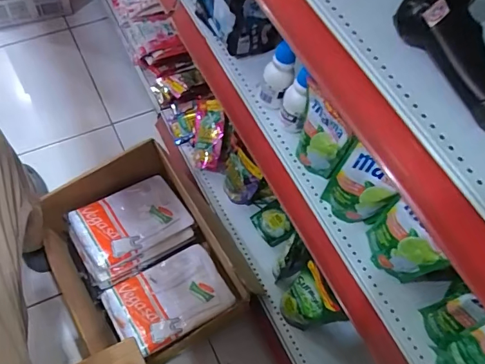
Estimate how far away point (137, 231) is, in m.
0.85
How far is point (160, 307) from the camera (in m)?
0.81
